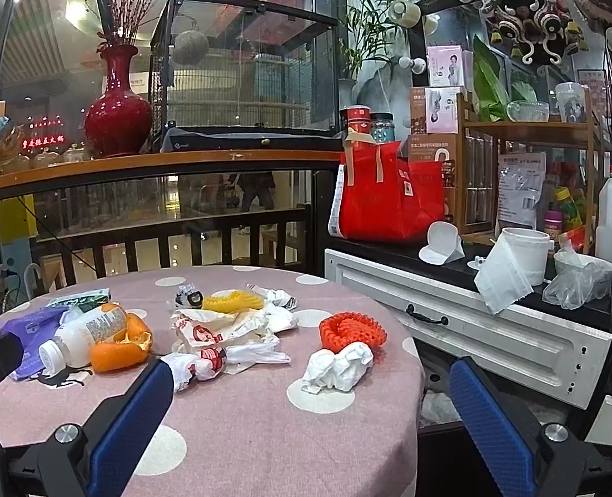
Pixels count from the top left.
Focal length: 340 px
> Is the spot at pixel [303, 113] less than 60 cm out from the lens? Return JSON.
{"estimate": false}
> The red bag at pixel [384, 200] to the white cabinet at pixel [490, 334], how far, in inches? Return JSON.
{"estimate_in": 16}
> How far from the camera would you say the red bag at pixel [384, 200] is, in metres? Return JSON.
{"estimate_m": 0.83}
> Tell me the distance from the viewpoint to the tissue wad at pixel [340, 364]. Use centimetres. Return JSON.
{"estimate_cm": 34}
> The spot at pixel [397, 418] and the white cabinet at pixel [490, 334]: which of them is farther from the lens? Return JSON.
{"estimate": "white cabinet at pixel [490, 334]"}
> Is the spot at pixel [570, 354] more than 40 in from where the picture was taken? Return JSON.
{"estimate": false}
